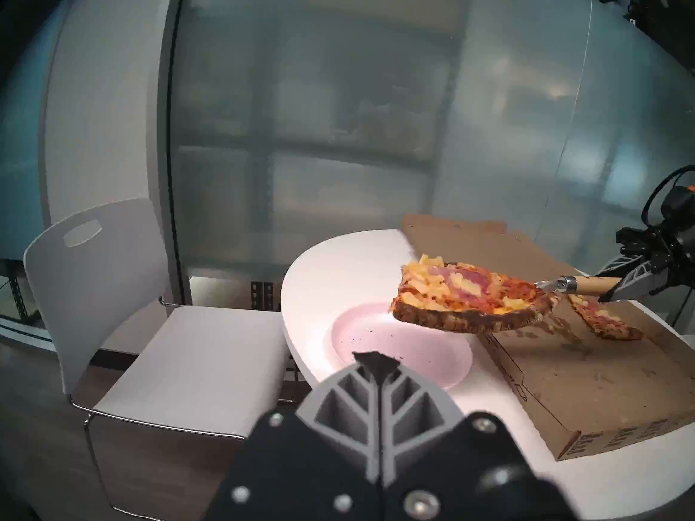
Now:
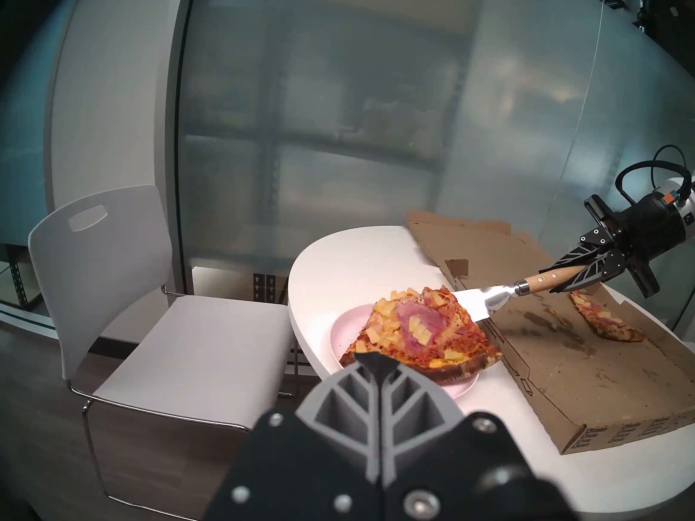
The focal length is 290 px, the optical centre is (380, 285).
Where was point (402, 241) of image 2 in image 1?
[397, 244]
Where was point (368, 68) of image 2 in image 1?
[358, 72]
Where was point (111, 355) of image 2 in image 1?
[111, 367]
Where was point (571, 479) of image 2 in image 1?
[569, 483]
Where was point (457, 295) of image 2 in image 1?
moved
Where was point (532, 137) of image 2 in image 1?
[526, 136]
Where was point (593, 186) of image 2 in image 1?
[588, 182]
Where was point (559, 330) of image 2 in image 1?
[556, 331]
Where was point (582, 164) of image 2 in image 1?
[577, 161]
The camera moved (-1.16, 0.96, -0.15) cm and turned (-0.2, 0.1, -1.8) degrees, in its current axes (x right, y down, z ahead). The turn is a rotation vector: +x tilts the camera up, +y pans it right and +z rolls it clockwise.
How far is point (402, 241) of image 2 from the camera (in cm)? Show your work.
Match in image 1: (397, 244)
Lens distortion: small
Without the rotation = (397, 244) rotated by (0.2, -0.1, 1.8) degrees = (398, 244)
Parallax in x = 398 - 402 = -4 px, too small to triangulate
Depth ≈ 79.1 cm
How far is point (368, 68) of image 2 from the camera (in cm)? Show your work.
Match in image 1: (358, 72)
Lens distortion: too large to triangulate
Depth ≈ 82.0 cm
